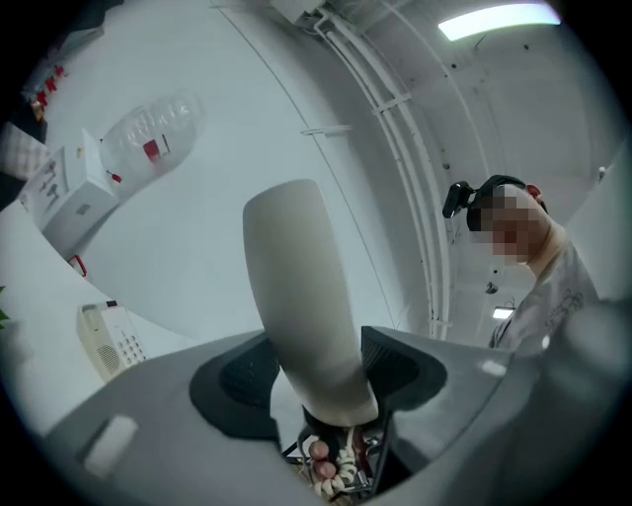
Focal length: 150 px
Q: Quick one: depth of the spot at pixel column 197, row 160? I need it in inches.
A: Roughly 22.6 in from the viewpoint.
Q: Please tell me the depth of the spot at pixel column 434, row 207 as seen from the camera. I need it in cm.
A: 119.3 cm from the camera.
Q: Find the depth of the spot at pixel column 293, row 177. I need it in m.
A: That's 0.918 m.
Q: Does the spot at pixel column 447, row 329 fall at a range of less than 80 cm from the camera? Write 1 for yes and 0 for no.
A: 0
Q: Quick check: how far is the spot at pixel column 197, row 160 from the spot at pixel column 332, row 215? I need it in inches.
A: I'd say 36.9 in.
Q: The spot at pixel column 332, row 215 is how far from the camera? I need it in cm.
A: The spot at pixel column 332, row 215 sits about 111.7 cm away.
